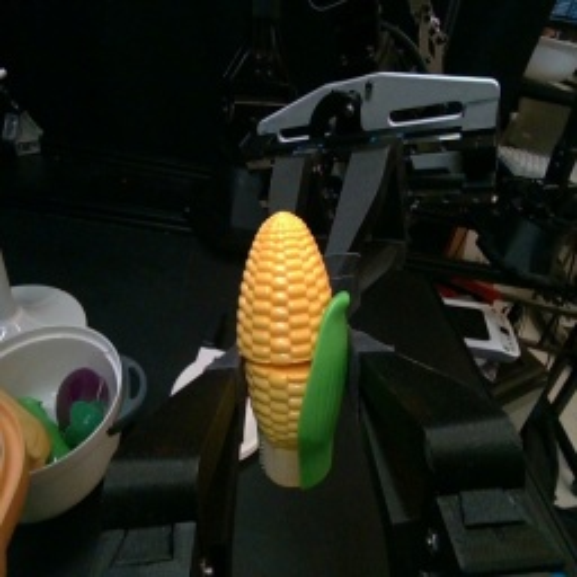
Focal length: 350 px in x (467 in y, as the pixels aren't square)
Judging by eye, the surface at x=467, y=113 is 6.3 inches from the camera.
The surface at x=490, y=100 sits 6.1 inches from the camera.
The surface at x=368, y=125 is at a depth of 6.9 inches.
The camera sees the surface at x=393, y=113 at a depth of 6.8 inches.
Between the surface at x=368, y=125 and the surface at x=490, y=100, the distance is 2.1 inches.
The picture puts the surface at x=244, y=499 at a depth of 13.0 inches.
The surface at x=309, y=34 has a depth from the camera of 25.6 inches.
Looking through the camera, the surface at x=307, y=107 is about 7.5 inches away.
